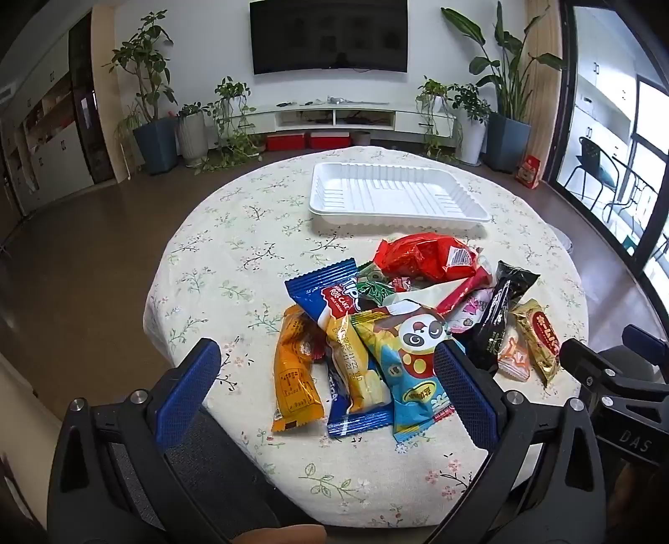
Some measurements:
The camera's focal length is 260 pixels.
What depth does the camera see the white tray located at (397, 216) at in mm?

Depth: 342 mm.

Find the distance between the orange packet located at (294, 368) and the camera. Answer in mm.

Close to 182 mm.

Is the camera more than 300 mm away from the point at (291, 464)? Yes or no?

no

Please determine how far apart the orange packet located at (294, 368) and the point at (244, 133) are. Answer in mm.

Somewhere around 2162 mm.

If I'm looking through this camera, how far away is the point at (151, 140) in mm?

Roughly 1775 mm.

